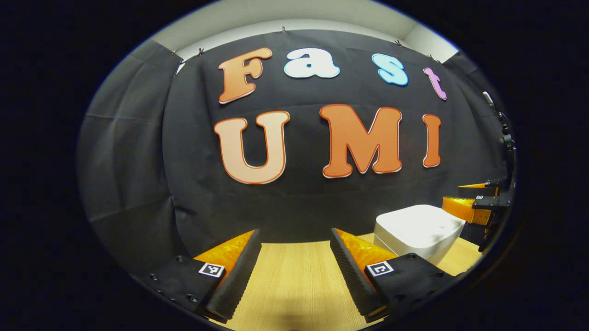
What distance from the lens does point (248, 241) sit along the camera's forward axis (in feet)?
0.373

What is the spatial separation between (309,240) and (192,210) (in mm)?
533

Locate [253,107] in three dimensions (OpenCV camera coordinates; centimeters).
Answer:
(-14.9, -25.1, 48.7)

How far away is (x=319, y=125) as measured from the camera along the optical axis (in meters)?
0.492

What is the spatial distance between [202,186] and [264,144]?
333 millimetres

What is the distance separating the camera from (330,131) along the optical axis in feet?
1.618

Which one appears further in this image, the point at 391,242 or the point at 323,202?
the point at 323,202

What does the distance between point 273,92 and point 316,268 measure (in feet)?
2.492

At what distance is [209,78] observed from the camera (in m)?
0.484

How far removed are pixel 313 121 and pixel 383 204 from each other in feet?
1.580

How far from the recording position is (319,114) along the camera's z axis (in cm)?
48.5

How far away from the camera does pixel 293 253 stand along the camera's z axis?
532 millimetres

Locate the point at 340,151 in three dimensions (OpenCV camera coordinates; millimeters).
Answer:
(167, -65, 504)

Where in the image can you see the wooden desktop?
(294, 281)

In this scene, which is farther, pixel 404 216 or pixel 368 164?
pixel 368 164

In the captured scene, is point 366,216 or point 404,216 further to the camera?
point 366,216

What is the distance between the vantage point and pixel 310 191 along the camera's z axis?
533mm

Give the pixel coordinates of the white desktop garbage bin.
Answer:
(416, 232)

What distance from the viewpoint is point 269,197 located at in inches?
21.34
